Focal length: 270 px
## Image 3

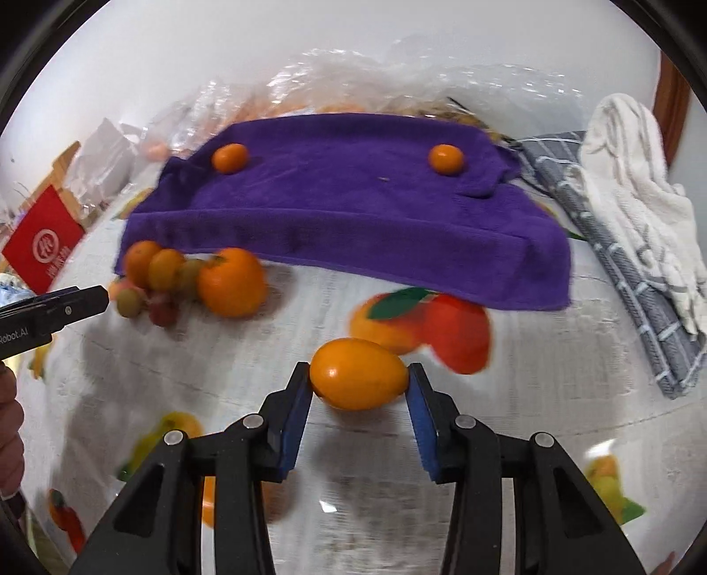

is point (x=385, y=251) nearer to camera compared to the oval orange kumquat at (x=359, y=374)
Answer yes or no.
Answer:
no
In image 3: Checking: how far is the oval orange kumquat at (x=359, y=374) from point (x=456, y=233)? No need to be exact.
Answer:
93 mm
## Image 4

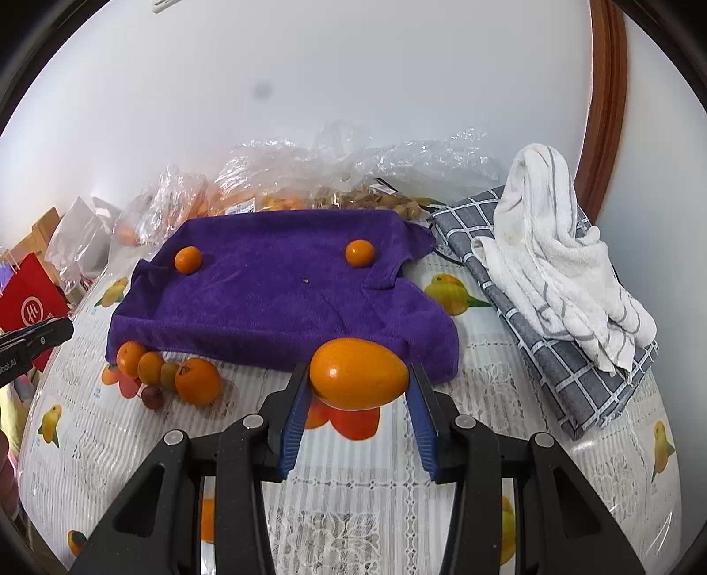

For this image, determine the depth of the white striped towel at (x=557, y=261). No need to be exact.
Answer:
209 mm
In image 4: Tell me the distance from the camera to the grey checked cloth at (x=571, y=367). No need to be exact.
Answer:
185 mm
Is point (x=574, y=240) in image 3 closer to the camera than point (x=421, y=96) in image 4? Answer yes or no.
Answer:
yes
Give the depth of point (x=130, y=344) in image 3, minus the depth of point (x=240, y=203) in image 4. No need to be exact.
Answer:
-239 mm
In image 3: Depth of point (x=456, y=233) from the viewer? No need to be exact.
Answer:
141 mm
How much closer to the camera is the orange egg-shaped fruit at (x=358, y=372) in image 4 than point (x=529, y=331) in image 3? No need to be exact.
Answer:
40 mm
